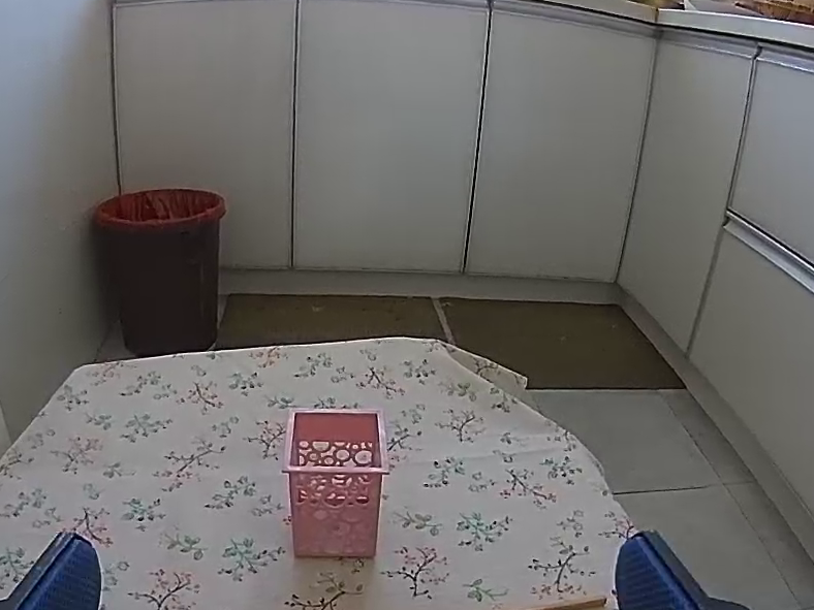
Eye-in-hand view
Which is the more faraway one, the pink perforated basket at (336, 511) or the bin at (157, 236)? bin
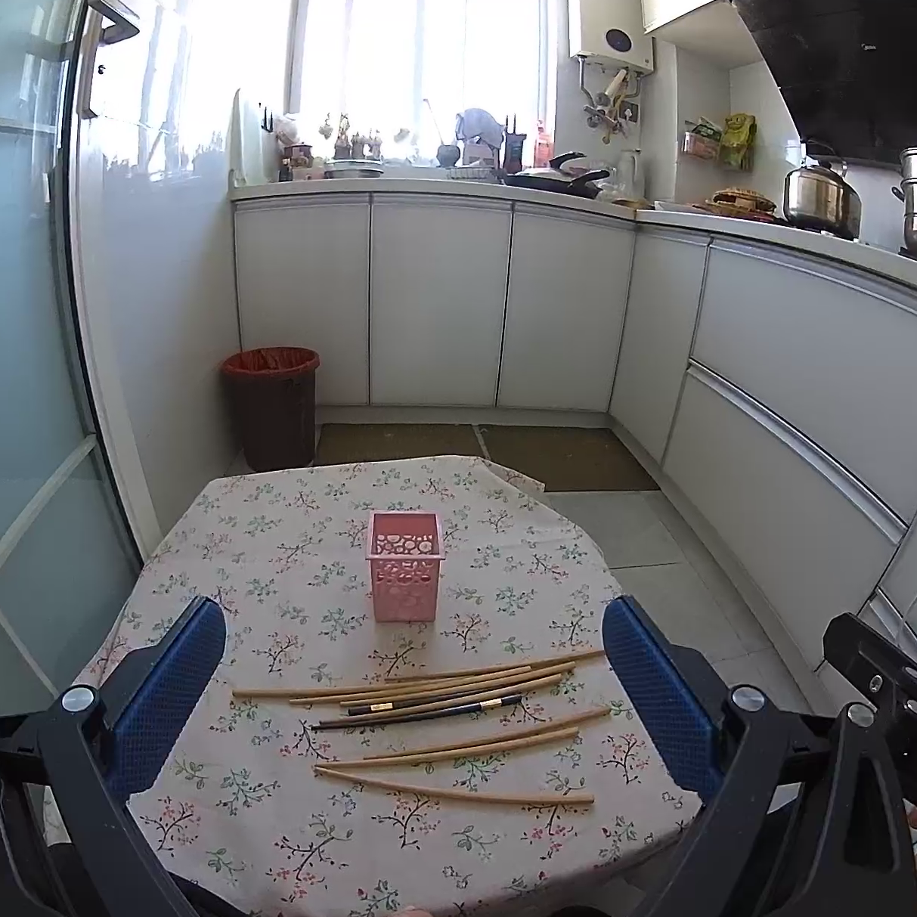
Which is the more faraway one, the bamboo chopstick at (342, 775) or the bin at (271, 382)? bin
